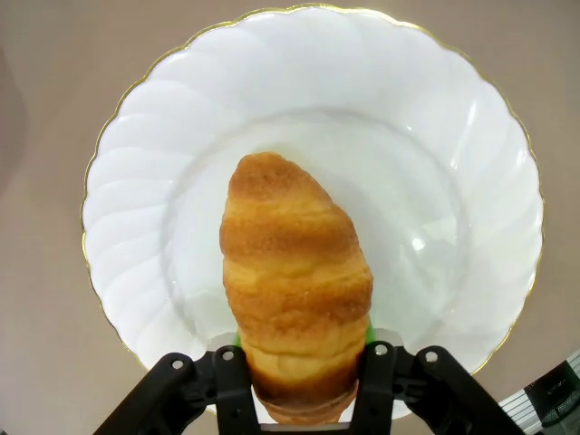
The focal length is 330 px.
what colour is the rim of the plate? gold
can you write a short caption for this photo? a black gripper holds a golden-brown pastry over a scalloped white plate.
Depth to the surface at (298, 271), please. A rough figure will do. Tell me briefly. 10 centimetres or so.
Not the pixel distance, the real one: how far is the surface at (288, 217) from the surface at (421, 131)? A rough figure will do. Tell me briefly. roughly 6 centimetres
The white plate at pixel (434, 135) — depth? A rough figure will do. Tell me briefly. Maybe 11 centimetres.
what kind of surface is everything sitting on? a plain beige-brown surface
